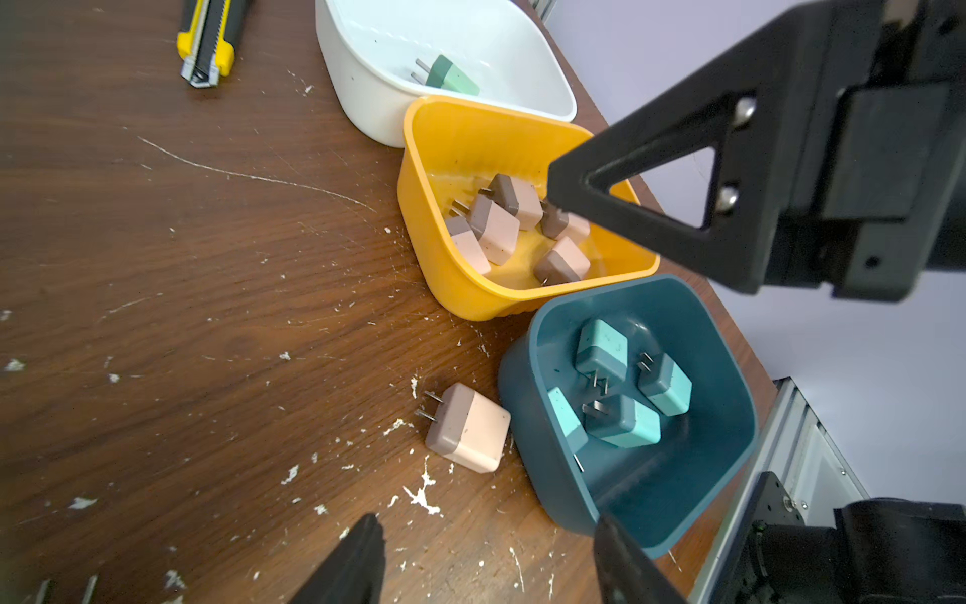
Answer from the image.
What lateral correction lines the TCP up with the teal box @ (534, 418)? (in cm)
3.2 to the right

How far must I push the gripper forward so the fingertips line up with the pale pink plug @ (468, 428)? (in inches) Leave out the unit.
4.1

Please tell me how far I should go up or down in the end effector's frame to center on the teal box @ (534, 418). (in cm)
5.6 down

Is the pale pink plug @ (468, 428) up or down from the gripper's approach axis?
down

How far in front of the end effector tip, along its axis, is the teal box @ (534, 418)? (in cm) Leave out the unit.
10.5

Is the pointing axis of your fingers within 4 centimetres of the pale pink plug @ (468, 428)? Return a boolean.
False

